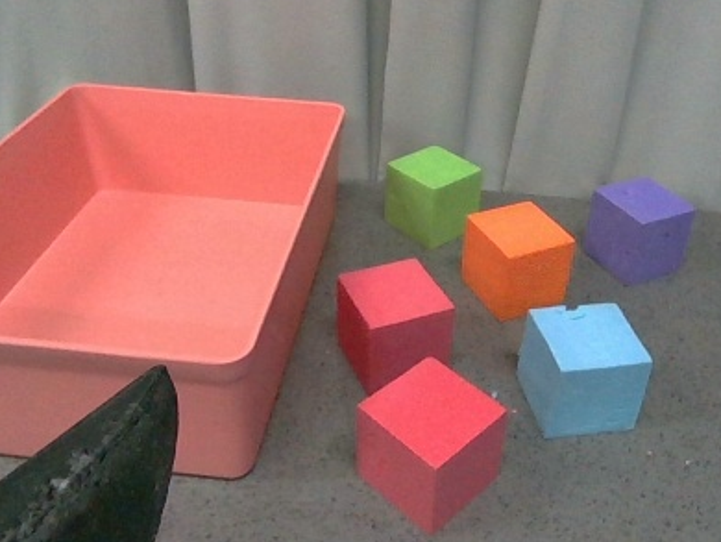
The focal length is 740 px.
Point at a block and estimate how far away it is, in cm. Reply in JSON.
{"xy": [431, 433], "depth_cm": 38.9}
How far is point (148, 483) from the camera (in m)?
0.090
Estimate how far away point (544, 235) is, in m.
0.556
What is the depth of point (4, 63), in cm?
74.1
